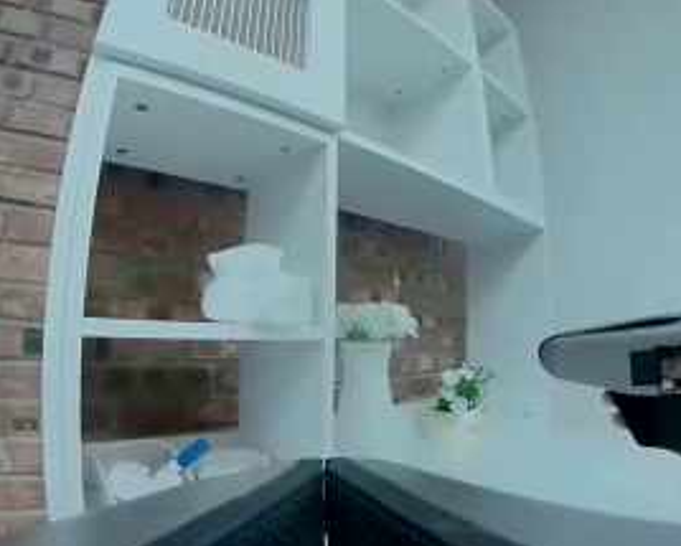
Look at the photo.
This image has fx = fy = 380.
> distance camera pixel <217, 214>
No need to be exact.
It's 690 mm away.
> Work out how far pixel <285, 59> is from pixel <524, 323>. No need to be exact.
It's about 843 mm.
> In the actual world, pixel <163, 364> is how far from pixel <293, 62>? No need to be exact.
Close to 508 mm.
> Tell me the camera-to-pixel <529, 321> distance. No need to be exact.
Somewhere near 936 mm.
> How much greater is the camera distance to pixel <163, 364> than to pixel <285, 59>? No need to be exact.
Looks like 169 mm.
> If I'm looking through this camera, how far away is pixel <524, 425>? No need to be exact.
It's 906 mm away.
